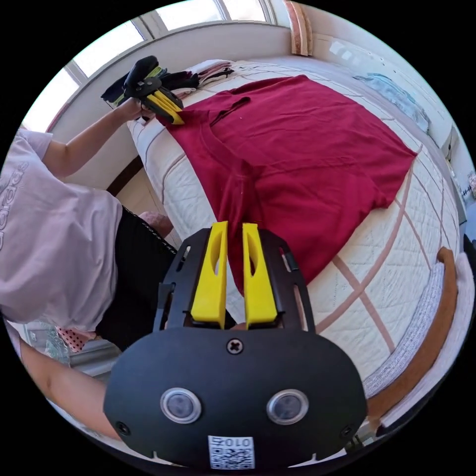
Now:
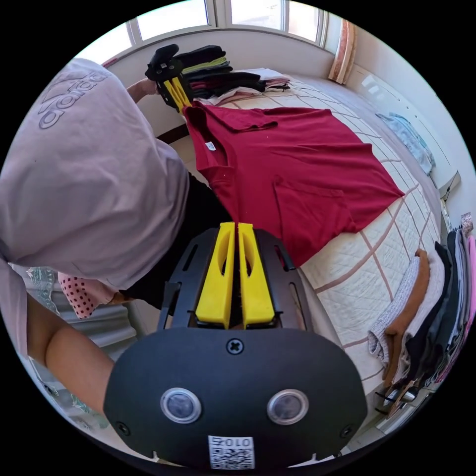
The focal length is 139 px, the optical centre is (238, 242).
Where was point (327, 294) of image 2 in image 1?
hidden
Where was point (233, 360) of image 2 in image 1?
on the gripper
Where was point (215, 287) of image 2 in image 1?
moved
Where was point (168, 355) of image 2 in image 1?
on the gripper
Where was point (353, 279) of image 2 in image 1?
hidden
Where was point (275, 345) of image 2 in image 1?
on the gripper
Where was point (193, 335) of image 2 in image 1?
on the gripper
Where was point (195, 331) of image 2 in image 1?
on the gripper
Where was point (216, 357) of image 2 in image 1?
on the gripper
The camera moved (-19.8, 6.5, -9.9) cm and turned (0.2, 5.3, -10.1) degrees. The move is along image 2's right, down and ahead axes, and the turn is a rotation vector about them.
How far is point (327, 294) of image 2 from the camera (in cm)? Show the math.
Same point in image 1: hidden, so can't triangulate
Depth by eye ≈ 26.9 cm
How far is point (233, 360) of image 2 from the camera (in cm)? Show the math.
Same point in image 1: it moves with the camera, so can't triangulate
Depth by eye ≈ 4.1 cm
